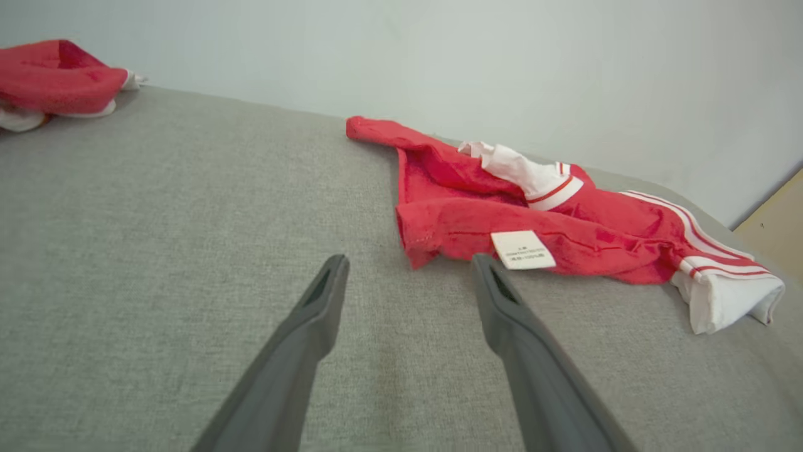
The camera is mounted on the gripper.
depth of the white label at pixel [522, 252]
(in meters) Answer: Maybe 0.165 m.
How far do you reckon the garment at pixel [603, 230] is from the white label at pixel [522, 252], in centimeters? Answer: About 11.6 cm apart.
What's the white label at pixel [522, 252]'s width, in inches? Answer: It measures about 1.0 in.
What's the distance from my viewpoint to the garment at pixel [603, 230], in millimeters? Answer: The camera is 236 mm from the garment at pixel [603, 230].
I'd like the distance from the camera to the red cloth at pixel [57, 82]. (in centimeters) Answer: Looks like 21.3 cm.
